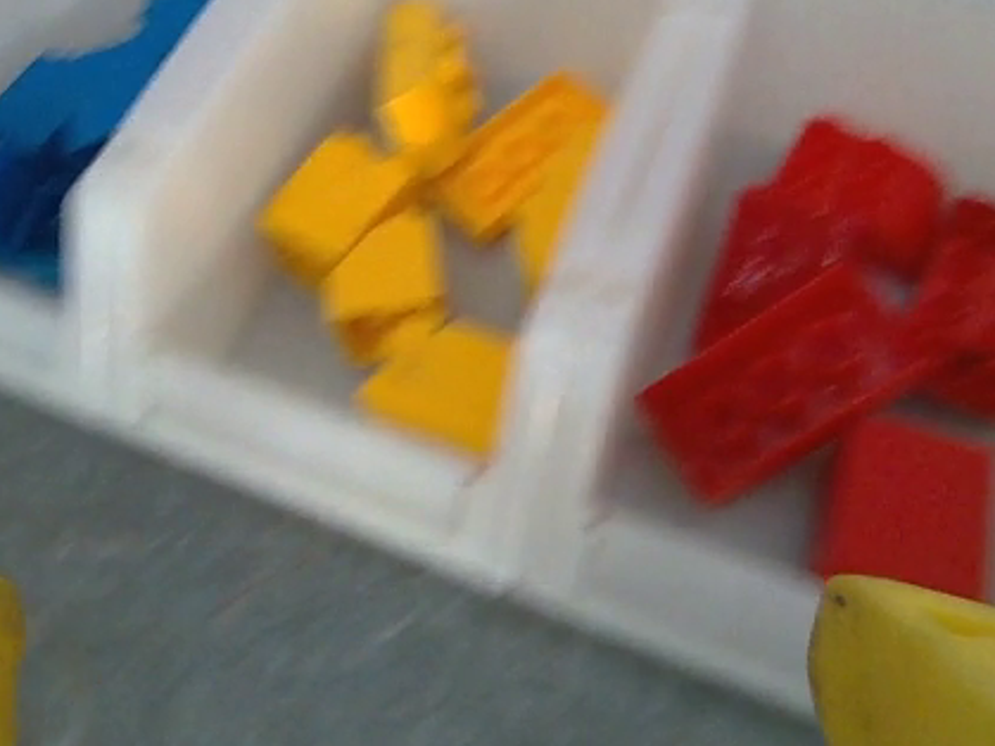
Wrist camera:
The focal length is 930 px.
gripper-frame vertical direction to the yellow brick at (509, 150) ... down
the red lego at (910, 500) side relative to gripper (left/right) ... right
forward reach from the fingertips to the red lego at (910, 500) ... 9.6cm
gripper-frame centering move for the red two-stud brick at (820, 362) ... right 10.1cm, down 4.9cm
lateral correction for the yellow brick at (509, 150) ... right
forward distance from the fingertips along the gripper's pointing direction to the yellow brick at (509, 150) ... 22.1cm
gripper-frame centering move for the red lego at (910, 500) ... right 11.1cm, down 6.5cm
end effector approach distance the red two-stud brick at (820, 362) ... 12.9cm
